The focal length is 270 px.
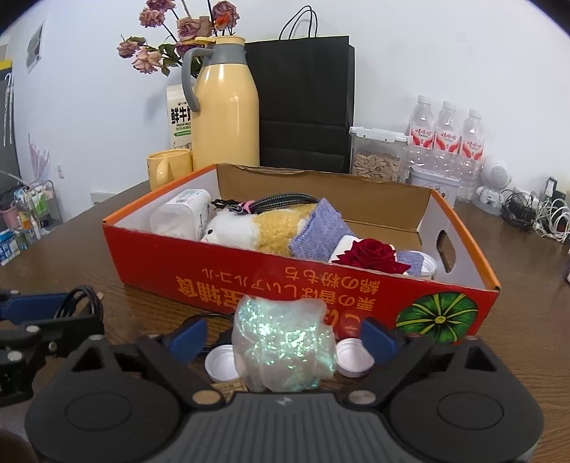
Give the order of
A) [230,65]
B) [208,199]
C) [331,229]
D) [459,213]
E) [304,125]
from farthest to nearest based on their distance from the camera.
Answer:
[304,125] → [459,213] → [230,65] → [208,199] → [331,229]

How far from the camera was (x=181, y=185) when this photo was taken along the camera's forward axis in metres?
0.312

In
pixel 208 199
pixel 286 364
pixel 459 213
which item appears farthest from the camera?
pixel 459 213

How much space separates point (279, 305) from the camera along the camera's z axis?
0.143 meters

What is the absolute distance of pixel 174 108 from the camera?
50.9 cm

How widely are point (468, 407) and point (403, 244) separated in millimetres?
304

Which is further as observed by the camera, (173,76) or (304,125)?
(173,76)

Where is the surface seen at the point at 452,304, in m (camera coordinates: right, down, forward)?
(0.107, 0.031, 0.144)

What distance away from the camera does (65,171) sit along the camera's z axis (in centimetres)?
107.5

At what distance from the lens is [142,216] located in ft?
0.829

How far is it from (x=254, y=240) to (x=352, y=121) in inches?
17.41

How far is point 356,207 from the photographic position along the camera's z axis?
0.360 meters

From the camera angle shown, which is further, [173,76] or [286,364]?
[173,76]

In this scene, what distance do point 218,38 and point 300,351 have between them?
1.721 ft

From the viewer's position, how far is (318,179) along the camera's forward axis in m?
0.356

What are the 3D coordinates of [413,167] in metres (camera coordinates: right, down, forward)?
(0.267, -0.187, 0.485)

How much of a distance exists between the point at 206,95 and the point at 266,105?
165 mm

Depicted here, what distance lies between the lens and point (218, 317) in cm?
21.1

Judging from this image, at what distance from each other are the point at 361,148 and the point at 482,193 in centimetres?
32.6

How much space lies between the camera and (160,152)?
50.4 centimetres

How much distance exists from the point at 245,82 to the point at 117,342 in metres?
0.466

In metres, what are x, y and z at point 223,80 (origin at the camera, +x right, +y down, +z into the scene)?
(-0.112, -0.320, 0.394)

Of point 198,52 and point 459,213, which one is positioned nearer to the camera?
point 198,52
